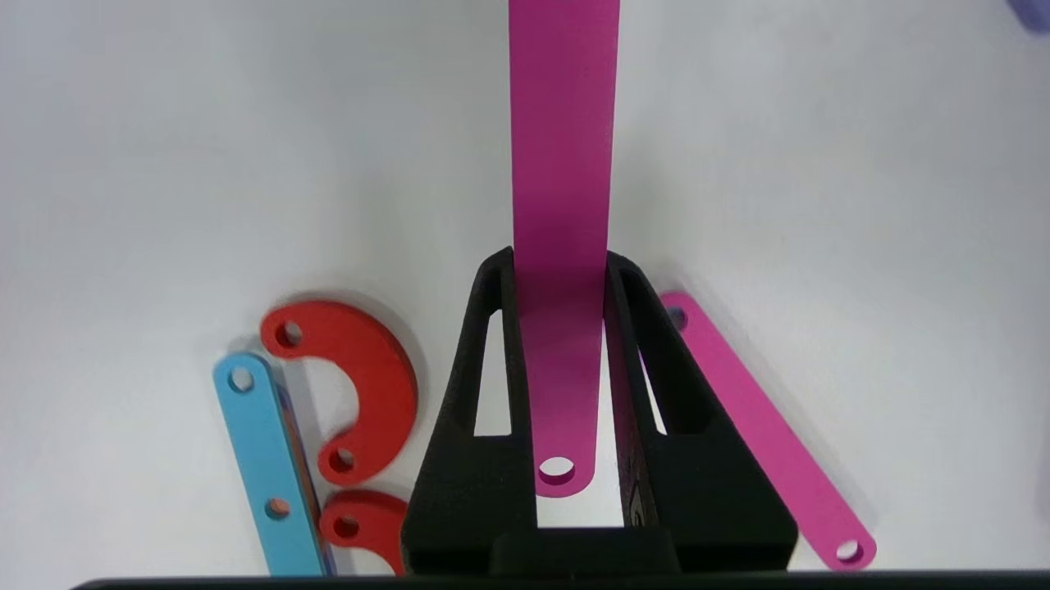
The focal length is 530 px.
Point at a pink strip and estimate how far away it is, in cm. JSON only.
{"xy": [563, 29], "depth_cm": 9.6}
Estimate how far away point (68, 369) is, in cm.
19.9
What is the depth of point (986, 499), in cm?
20.0
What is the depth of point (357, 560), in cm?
20.9
